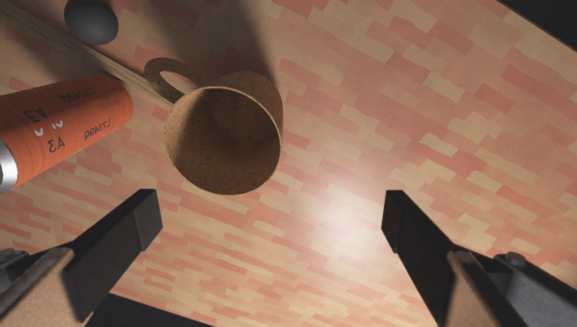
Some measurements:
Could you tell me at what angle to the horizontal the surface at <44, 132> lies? Approximately 90°.
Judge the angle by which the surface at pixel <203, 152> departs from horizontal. Approximately 88°.
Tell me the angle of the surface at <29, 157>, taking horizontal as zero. Approximately 90°.
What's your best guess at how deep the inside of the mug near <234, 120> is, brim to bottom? Approximately 9 centimeters.
